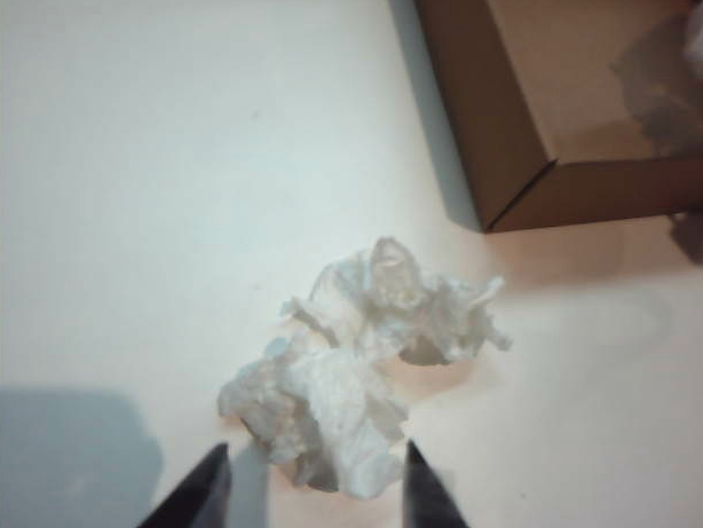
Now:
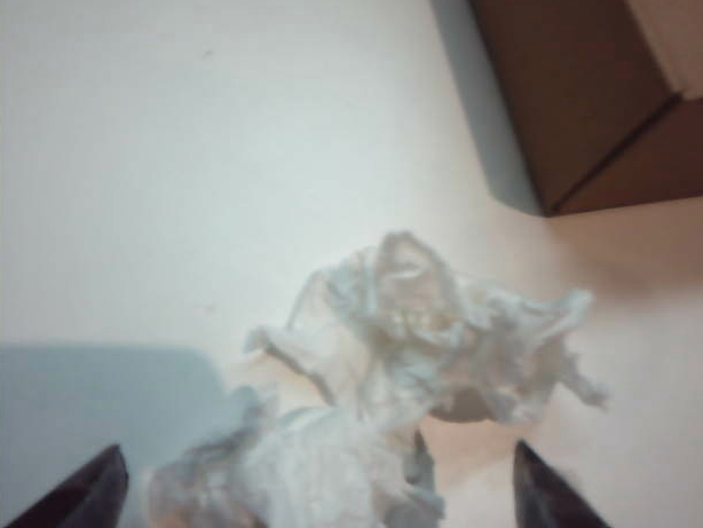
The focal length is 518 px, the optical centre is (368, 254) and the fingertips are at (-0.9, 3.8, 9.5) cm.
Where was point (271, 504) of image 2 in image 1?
[308, 390]
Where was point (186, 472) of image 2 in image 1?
[248, 380]
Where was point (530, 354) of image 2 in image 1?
[464, 316]
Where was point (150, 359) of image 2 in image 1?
[218, 318]
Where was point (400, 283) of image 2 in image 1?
[385, 269]
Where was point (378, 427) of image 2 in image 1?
[368, 361]
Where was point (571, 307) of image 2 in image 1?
[490, 286]
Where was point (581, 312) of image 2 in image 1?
[495, 289]
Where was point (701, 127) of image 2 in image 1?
[573, 180]
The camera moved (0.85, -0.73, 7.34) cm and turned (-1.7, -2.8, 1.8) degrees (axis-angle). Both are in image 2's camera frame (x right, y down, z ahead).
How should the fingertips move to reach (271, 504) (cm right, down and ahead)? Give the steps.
Match in image 1: (308, 390)
Lens distortion: small
Without the rotation = (308, 390) rotated by (1.7, 2.8, -1.8) degrees = (338, 375)
Disparity in y = 375 - 504 = -129 px
Pixels from centre = 375 - 254 = 121 px
Depth = (focal length * move down - pixels from centre * move ahead) / disparity = (518 * (-0.73) - 121 * 7.34) / (-129) = (-378.14 - 888.14) / (-129) = -1266.28 / (-129) = 9.8 cm
Right of the camera = (x - centre x) * depth / focal length = (271 - 368) * 9.8 / 518 = -1.8 cm
Down from the camera = (y - centre y) * depth / focal length = (504 - 254) * 9.8 / 518 = 4.7 cm
Offset = (right, down, depth) - fingertips = (-1.8, 4.7, 9.8) - (-0.9, 3.8, 9.5) = (-0.9, 0.9, 0.3) cm
Between the fingers? yes
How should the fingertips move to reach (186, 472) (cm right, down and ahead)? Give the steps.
Match in image 1: (248, 380)
Lens distortion: small
Without the rotation = (248, 380) rotated by (1.7, 2.8, -1.8) degrees = (279, 366)
Disparity in y = 366 - 472 = -106 px
Pixels from centre = 366 - 254 = 112 px
Depth = (focal length * move down - pixels from centre * move ahead) / disparity = (518 * (-0.73) - 112 * 7.34) / (-106) = (-378.14 - 822.08) / (-106) = -1200.22 / (-106) = 11.3 cm
Right of the camera = (x - centre x) * depth / focal length = (186 - 368) * 11.3 / 518 = -4.0 cm
Down from the camera = (y - centre y) * depth / focal length = (472 - 254) * 11.3 / 518 = 4.8 cm
Offset = (right, down, depth) - fingertips = (-4.0, 4.8, 11.3) - (-0.9, 3.8, 9.5) = (-3.1, 1.0, 1.8) cm
Between the fingers? maybe
